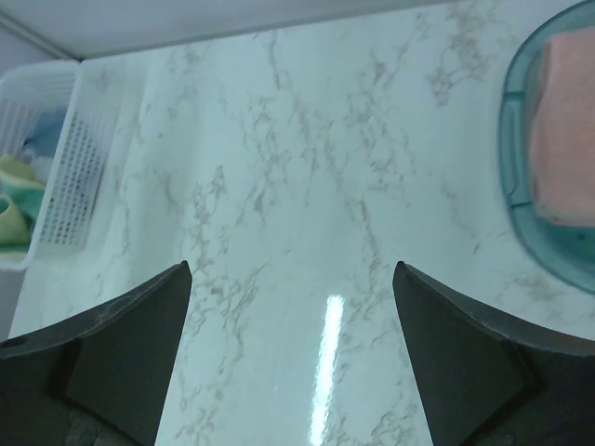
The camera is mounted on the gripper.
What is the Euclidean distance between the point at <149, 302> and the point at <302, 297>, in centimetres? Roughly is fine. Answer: 35 centimetres.
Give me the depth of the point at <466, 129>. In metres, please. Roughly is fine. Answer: 0.40 metres.
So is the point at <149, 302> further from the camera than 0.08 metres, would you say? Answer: Yes.
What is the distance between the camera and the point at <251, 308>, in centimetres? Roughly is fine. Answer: 48 centimetres.
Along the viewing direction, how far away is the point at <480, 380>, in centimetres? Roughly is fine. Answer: 8 centimetres.
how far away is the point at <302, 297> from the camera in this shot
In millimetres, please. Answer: 450 millimetres.
